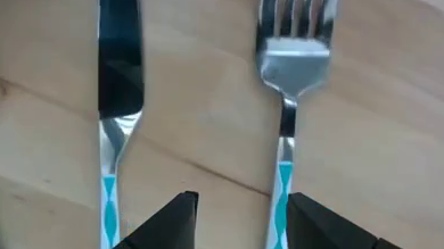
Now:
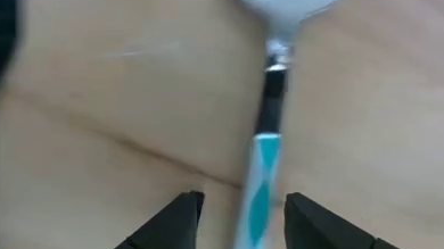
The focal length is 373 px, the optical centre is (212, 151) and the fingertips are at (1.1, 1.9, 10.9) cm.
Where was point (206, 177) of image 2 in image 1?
[249, 189]
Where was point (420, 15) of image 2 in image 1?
[390, 84]
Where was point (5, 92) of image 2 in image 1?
[134, 138]
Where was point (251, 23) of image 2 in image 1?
[271, 96]
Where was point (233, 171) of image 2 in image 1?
[266, 185]
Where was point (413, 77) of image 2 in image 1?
[392, 124]
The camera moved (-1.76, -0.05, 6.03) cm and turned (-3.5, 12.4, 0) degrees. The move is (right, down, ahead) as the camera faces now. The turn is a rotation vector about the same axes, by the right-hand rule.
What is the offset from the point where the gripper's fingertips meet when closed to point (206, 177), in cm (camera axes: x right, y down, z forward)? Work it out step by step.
Match in image 1: (249, 189)
Lens distortion: small
Without the rotation = (249, 189) rotated by (3.5, -12.4, 0) degrees = (168, 166)
Parallax in x = 168 - 206 = -38 px
Pixels from centre = 168 - 212 = -44 px
Depth = (focal length * move right - pixels from centre * move ahead) / parallax = (373 * (-1.76) - (-44) * 6.03) / (-38) = (-656.48 - (-265.32)) / (-38) = -391.16 / (-38) = 10.3 cm
Right of the camera = (x - centre x) * depth / focal length = (206 - 212) * 10.3 / 373 = -0.2 cm
Down from the camera = (y - centre y) * depth / focal length = (177 - 151) * 10.3 / 373 = 0.7 cm
From the fingertips = (right, down, depth) - fingertips = (-0.2, 0.7, 10.3) - (1.1, 1.9, 10.9) = (-1.3, -1.2, -0.6) cm
Between the fingers? maybe
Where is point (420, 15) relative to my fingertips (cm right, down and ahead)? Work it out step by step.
Match in image 1: (390, 84)
Lens distortion: small
Without the rotation = (390, 84) rotated by (3.5, -12.4, 0) degrees = (300, 66)
Parallax in x = 300 - 420 = -120 px
Pixels from centre = 300 - 212 = 88 px
Depth = (focal length * move right - pixels from centre * move ahead) / parallax = (373 * (-1.76) - 88 * 6.03) / (-120) = (-656.48 - 530.64) / (-120) = -1187.12 / (-120) = 9.9 cm
Right of the camera = (x - centre x) * depth / focal length = (420 - 212) * 9.9 / 373 = 5.5 cm
Down from the camera = (y - centre y) * depth / focal length = (15 - 151) * 9.9 / 373 = -3.6 cm
From the fingertips = (right, down, depth) - fingertips = (5.5, -3.6, 9.9) - (1.1, 1.9, 10.9) = (4.4, -5.5, -1.0) cm
Between the fingers? no
